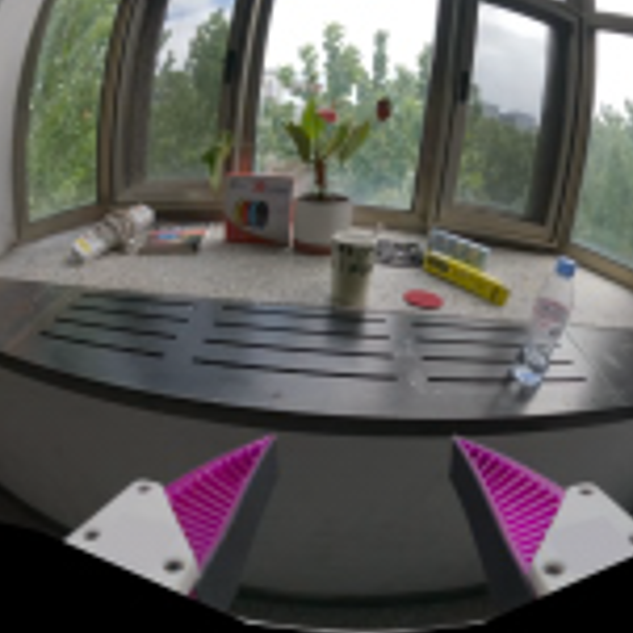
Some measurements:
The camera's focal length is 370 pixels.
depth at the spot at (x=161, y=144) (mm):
1256
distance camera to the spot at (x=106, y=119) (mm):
1116
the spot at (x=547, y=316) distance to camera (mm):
473
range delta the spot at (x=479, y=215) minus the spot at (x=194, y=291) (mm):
480
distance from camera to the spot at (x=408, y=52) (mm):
1071
